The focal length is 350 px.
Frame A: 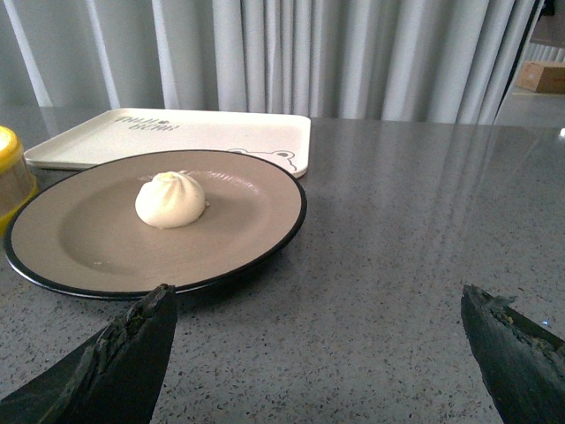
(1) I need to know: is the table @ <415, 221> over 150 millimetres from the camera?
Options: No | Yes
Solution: Yes
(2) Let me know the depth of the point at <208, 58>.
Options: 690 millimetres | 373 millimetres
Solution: 690 millimetres
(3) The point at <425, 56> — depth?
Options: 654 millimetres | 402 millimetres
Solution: 654 millimetres
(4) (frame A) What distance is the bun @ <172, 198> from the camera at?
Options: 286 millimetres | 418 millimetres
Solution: 286 millimetres
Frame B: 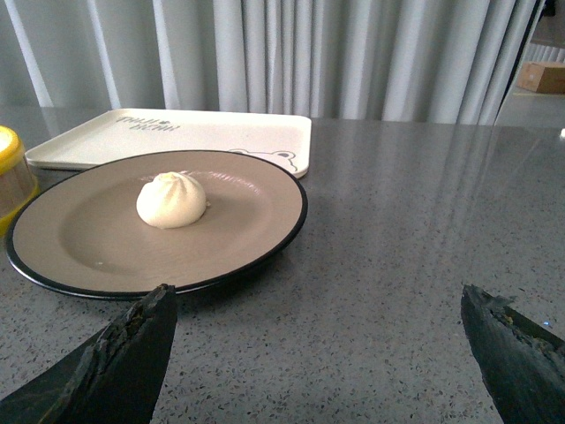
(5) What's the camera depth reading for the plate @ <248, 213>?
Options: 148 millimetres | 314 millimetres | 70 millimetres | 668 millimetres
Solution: 314 millimetres
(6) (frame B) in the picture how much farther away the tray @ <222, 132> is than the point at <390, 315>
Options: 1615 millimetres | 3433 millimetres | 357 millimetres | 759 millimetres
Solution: 357 millimetres
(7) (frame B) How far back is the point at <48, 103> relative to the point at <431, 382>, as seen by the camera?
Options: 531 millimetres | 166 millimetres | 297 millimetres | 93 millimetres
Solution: 531 millimetres
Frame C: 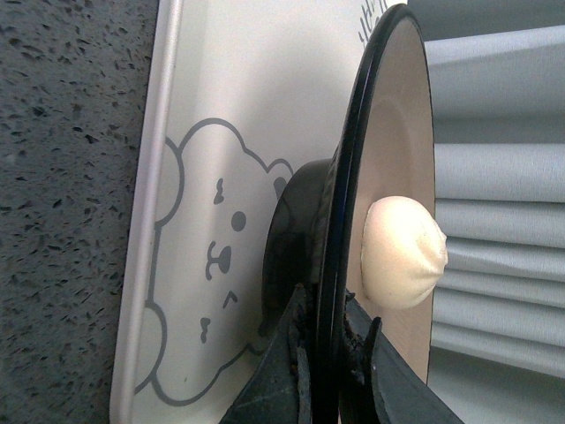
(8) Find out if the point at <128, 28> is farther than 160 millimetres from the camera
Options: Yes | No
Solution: No
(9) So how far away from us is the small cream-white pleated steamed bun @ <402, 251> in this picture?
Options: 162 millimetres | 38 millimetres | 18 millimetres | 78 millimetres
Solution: 162 millimetres
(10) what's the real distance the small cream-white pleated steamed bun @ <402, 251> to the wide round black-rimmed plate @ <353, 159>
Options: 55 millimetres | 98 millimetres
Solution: 98 millimetres
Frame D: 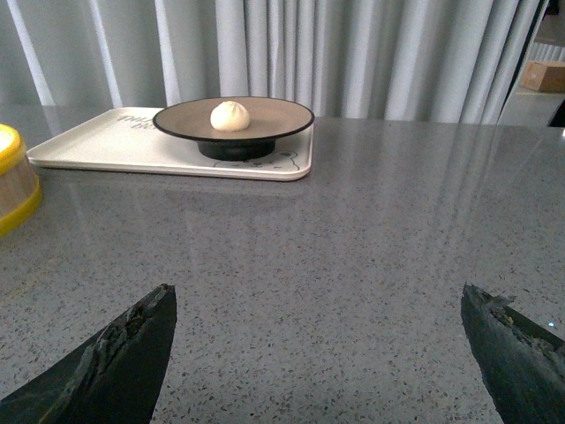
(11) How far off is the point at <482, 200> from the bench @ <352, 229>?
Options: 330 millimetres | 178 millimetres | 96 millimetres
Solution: 178 millimetres
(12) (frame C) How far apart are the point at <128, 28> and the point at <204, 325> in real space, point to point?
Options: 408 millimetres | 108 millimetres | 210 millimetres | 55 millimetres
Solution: 108 millimetres
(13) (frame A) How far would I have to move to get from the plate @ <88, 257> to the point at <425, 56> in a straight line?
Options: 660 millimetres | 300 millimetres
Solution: 660 millimetres
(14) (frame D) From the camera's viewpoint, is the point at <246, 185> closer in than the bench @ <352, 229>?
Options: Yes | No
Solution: No
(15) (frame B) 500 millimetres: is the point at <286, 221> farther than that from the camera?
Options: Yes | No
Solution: No
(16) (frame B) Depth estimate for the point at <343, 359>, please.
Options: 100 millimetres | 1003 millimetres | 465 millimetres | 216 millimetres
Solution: 216 millimetres
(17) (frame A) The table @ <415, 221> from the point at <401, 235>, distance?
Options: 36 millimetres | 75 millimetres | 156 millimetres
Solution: 36 millimetres
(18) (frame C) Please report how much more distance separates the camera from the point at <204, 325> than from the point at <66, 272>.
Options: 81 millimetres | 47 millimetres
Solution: 47 millimetres
